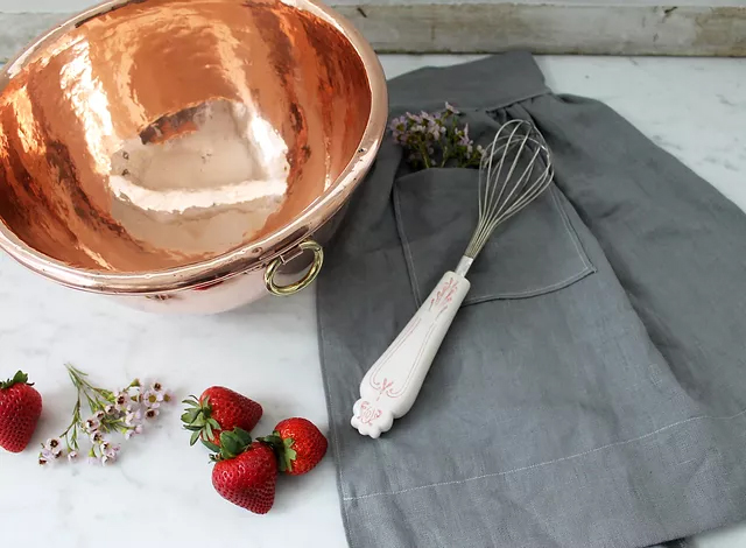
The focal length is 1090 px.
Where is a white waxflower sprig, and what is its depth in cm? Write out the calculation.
Position in the image: (104, 419)
Edge pixels: (39, 458), (162, 385)
Size in the image = sqrt((162 - 39)^2 + (458 - 385)^2) = 143 px
Physical size: about 8.1 cm
Depth = focal length * physical size / size in the image = 1090 * 8.1 / 143 = 61.7 cm
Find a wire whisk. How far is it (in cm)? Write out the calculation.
Position in the image: (435, 316)
Edge pixels: (365, 433), (537, 130)
Size in the image = sqrt((537 - 365)^2 + (433 - 130)^2) = 348 px
Physical size: about 20.3 cm
Depth = focal length * physical size / size in the image = 1090 * 20.3 / 348 = 63.6 cm
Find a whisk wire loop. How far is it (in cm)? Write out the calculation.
Position in the image: (509, 177)
Edge pixels: (473, 258), (533, 125)
Size in the image = sqrt((533 - 473)^2 + (258 - 125)^2) = 146 px
Physical size: about 9.4 cm
Depth = focal length * physical size / size in the image = 1090 * 9.4 / 146 = 70.2 cm
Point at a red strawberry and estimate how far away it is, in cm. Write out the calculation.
Position in the image: (245, 471)
Edge pixels: (229, 431), (262, 513)
Size in the image = sqrt((262 - 229)^2 + (513 - 431)^2) = 88 px
Physical size: about 4.6 cm
Depth = focal length * physical size / size in the image = 1090 * 4.6 / 88 = 57.0 cm
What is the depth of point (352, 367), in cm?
62.9
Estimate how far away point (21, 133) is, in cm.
65.2
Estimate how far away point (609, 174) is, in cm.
70.3
